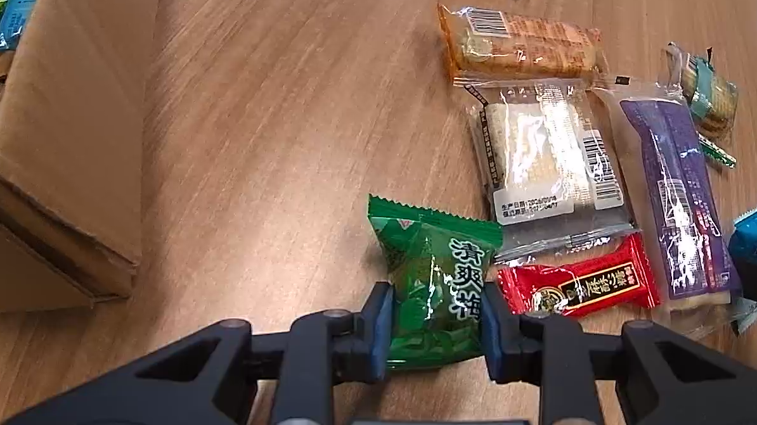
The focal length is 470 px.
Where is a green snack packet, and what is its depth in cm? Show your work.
Position in the image: (435, 264)
Edges: (433, 209), (441, 367)
Apparent size = √((441 - 433)² + (367 - 209)²) = 158 px
Actual size ≈ 5.2 cm
Depth = focal length · actual size / apparent size = 470 · 5.2 / 158 = 15.5 cm
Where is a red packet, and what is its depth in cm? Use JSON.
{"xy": [578, 286], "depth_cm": 18.3}
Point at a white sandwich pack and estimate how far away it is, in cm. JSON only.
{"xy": [546, 150], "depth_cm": 20.6}
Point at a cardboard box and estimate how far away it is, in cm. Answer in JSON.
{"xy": [80, 74], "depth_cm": 10.8}
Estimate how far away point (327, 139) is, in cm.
20.6
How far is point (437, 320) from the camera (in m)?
0.140
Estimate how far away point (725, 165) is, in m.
0.266
